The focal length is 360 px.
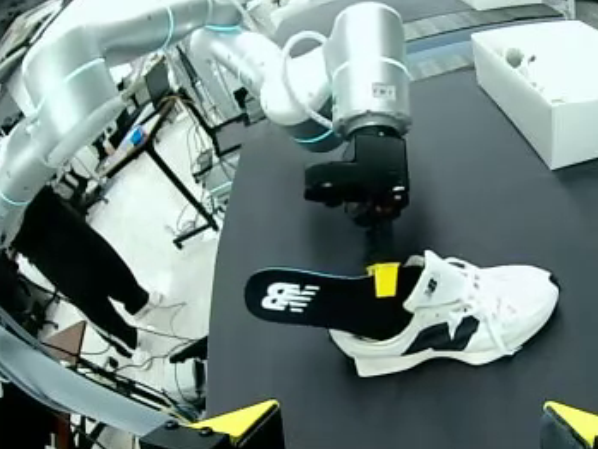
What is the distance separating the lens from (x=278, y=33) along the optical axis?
202.9 cm

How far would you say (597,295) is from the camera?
347 millimetres

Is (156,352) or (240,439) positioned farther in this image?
(156,352)

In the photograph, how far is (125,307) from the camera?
2.087 m

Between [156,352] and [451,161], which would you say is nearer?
[451,161]

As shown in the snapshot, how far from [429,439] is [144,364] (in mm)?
1950

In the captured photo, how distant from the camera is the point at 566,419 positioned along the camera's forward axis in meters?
0.071

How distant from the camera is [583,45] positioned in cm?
60.4

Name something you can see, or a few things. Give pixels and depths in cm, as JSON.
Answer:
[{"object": "shoe", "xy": [456, 317], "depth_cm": 36.0}, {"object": "insole", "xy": [305, 297], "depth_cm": 38.5}]

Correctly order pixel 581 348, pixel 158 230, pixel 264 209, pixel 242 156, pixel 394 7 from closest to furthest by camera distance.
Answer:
pixel 581 348, pixel 264 209, pixel 242 156, pixel 394 7, pixel 158 230

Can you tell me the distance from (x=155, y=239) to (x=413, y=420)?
8.705 ft

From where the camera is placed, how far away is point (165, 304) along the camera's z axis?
2107 millimetres

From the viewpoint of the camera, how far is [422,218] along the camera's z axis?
57.5 centimetres

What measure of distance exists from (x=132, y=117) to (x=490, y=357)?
4581 mm

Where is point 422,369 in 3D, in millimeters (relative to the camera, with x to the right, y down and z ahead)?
(152, 185, 412)

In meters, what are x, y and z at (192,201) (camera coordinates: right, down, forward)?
(-0.647, -0.150, 2.110)

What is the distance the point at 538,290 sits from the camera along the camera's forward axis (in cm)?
34.9

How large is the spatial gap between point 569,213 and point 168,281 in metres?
2.222
